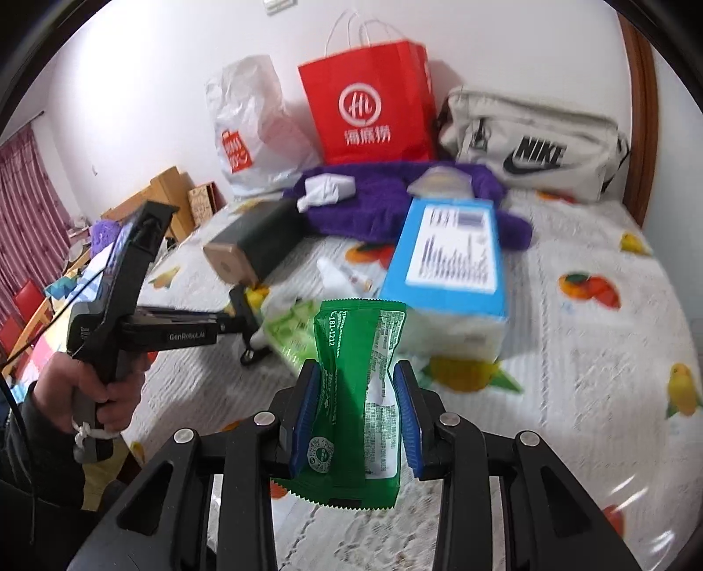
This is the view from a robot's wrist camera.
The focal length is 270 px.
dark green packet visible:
Yep.
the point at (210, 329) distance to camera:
0.179 m.
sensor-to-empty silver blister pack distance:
Can't see any empty silver blister pack.
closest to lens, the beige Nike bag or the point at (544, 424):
The point at (544, 424).
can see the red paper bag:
Yep.
